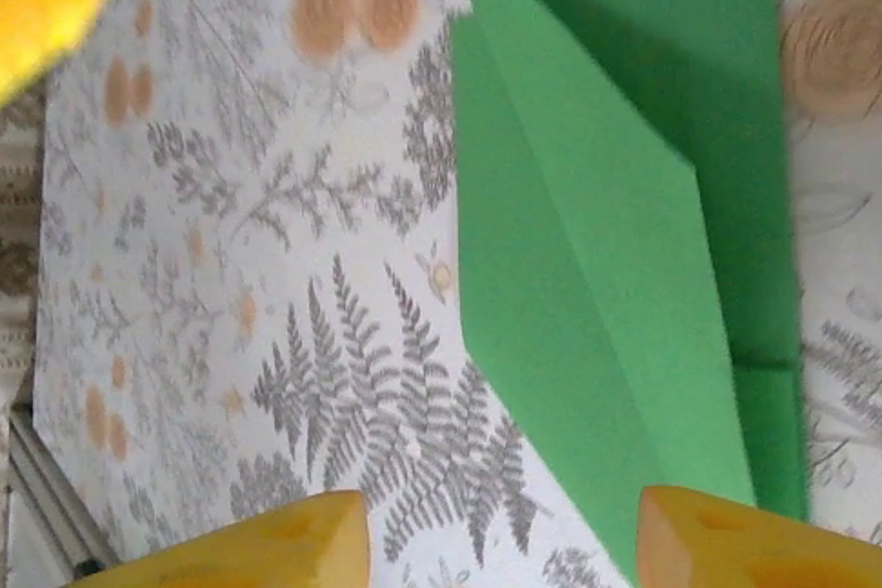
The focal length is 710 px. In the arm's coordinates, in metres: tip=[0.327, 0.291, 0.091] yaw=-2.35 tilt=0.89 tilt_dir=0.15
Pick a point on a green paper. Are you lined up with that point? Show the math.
Green paper: pixel (621, 124)
Going straight down, the gripper lands at: (727, 440)
Error right in the image: about -0.018 m
Error up in the image: about 0.064 m
Image right, in the arm's axes = (cos(yaw), sin(yaw)) = (cos(-2.35), sin(-2.35)) = (-0.703, -0.711)
Image up, in the arm's axes = (-sin(yaw), cos(yaw)) = (0.711, -0.703)
Move = error right * image right + error up * image up = -0.018 * (-0.703, -0.711) + 0.064 * (0.711, -0.703) = (0.058, -0.032) m
New position = tip + move = (0.327, 0.291) + (0.058, -0.032) = (0.385, 0.259) m
Length of the move = sqrt(0.058^2 + (-0.032)^2) = 0.066 m
Lined up (within 0.02 m)? 0.066 >= 0.02, so no
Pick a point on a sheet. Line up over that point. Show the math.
Sheet: pixel (248, 335)
Going straight down, the gripper lands at: (727, 440)
Error right in the image: about -0.224 m
Error up in the image: about 0.011 m
Image right, in the arm's axes = (cos(yaw), sin(yaw)) = (cos(-2.35), sin(-2.35)) = (-0.703, -0.711)
Image up, in the arm's axes = (-sin(yaw), cos(yaw)) = (0.711, -0.703)
Move = error right * image right + error up * image up = -0.224 * (-0.703, -0.711) + 0.011 * (0.711, -0.703) = (0.165, 0.152) m
New position = tip + move = (0.327, 0.291) + (0.165, 0.152) = (0.492, 0.443) m
Length of the move = sqrt(0.165^2 + 0.152^2) = 0.224 m
Lined up before the move (within 0.02 m)? 0.224 >= 0.02, so no
